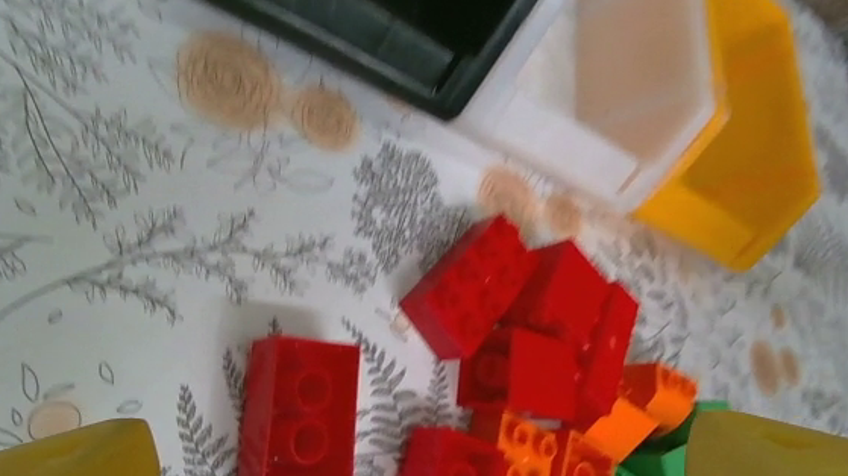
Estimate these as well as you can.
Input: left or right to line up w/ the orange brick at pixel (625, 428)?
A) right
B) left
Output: A
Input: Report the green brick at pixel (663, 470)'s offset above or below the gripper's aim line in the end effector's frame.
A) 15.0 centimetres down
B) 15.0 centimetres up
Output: A
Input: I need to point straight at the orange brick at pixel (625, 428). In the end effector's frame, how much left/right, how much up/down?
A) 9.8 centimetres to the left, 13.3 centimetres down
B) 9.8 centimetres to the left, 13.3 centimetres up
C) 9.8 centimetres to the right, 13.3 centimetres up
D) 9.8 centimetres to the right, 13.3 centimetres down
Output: D
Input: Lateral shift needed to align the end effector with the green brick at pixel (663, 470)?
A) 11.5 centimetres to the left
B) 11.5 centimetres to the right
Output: B
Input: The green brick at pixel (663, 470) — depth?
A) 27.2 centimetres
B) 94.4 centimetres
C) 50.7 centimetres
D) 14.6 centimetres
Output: A
